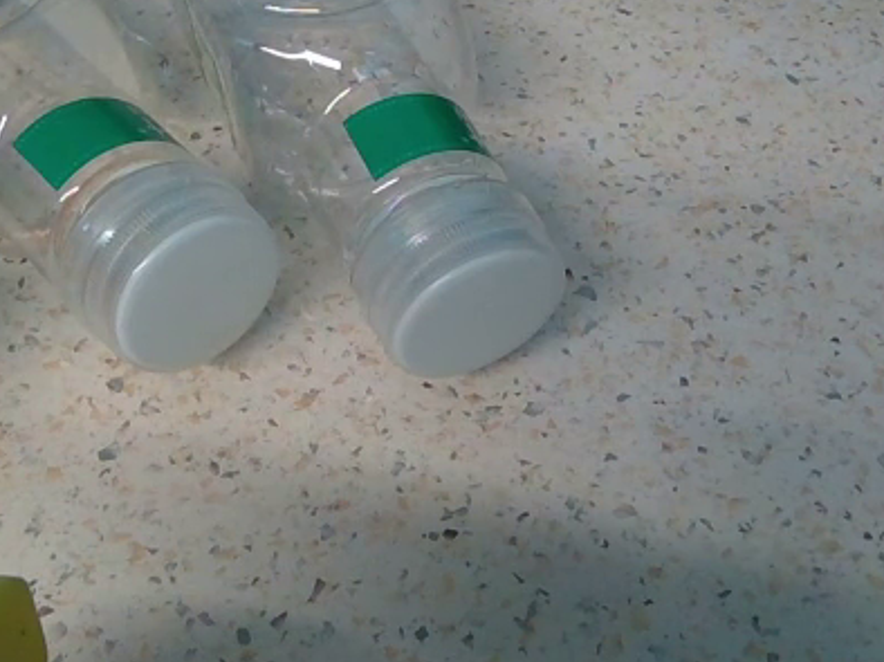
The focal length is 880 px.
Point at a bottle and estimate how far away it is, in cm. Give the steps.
Pixel: (333, 39)
Endpoints: (237, 139), (467, 37)
Span in the image = sqrt((467 - 237)^2 + (139 - 37)^2) = 252 px
True span ≈ 5.9 cm
Depth = focal length * true span / span in the image = 880 * 5.9 / 252 = 20.6 cm
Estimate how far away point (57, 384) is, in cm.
19.6
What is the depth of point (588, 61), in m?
0.269
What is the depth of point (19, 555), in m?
0.172
